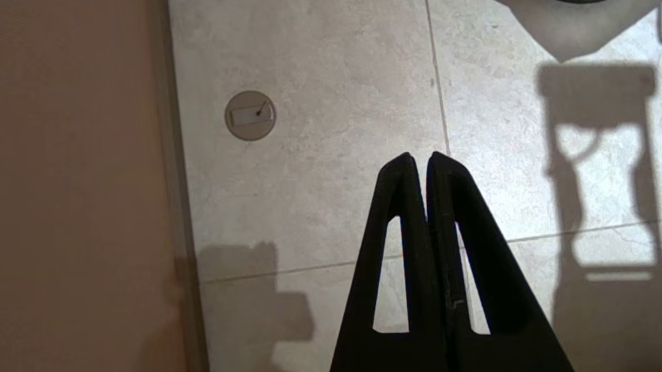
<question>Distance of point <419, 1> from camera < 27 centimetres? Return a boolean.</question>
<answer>false</answer>
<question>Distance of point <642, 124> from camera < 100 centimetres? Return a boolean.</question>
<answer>true</answer>
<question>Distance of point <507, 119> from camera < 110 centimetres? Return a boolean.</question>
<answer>true</answer>
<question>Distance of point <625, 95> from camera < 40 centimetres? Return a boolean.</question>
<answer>false</answer>
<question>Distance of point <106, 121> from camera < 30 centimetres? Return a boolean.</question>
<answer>false</answer>
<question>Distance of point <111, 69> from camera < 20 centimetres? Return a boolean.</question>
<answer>false</answer>
